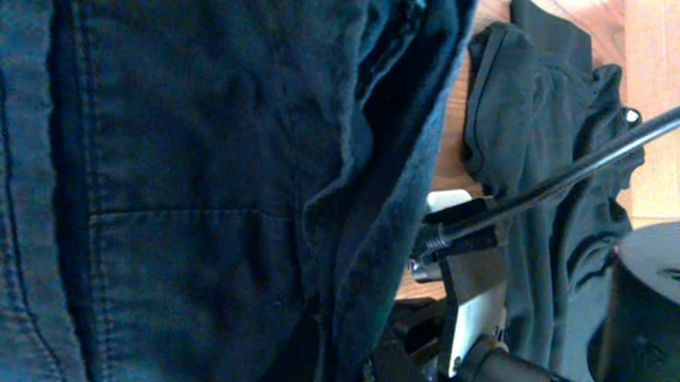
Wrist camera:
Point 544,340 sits 40.0 centimetres from the camera.
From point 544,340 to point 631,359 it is 37.9 centimetres.
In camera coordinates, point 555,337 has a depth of 42.2 centimetres.
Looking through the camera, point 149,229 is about 15.8 centimetres away.
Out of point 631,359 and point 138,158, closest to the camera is point 631,359.
